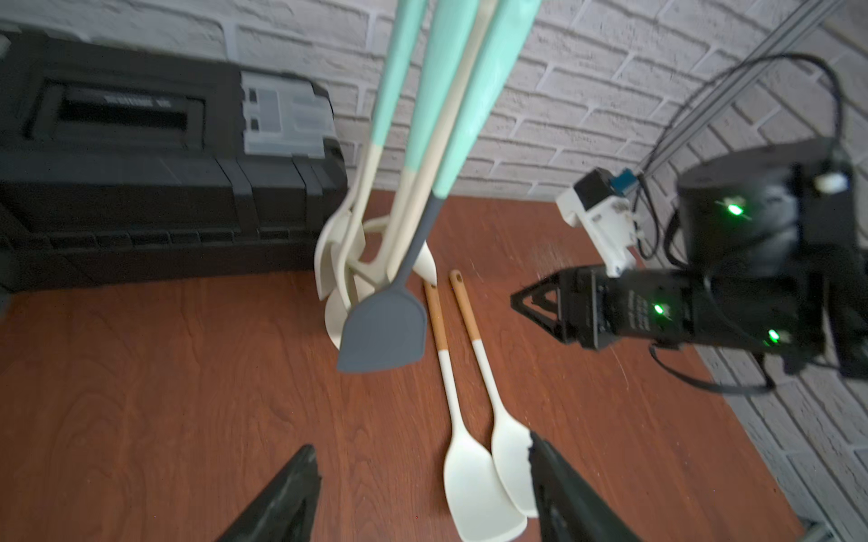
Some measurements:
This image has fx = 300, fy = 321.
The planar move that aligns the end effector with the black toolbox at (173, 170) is 24.0 centimeters left and 4.5 centimeters up.
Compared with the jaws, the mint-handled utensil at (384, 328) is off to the left.
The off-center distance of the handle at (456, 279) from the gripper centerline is 5.1 centimeters right.
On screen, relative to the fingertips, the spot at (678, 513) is lower.
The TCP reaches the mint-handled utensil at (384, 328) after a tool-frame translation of 4.3 centimeters left, 9.1 centimeters down and 19.0 centimeters forward.
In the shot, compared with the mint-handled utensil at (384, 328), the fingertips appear lower.
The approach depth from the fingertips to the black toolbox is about 23.8 centimeters.
